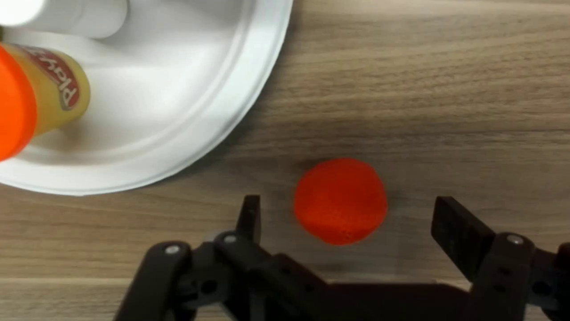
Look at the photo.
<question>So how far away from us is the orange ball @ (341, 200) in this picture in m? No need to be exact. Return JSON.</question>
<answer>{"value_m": 0.14}</answer>
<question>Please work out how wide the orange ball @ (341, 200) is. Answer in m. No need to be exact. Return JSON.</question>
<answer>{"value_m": 0.04}</answer>
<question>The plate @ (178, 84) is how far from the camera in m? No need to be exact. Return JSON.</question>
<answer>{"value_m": 0.17}</answer>
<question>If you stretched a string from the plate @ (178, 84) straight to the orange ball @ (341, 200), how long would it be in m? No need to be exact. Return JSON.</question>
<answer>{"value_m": 0.10}</answer>
